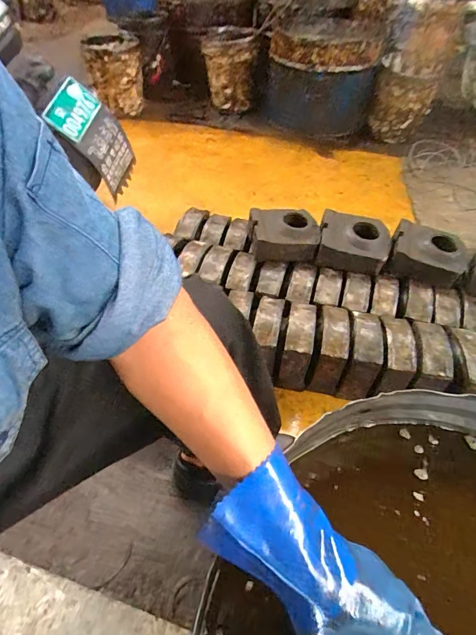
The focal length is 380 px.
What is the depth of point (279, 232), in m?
1.039
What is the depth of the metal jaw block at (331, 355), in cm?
94.4
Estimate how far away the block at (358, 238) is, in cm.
107.3
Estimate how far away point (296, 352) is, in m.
0.915
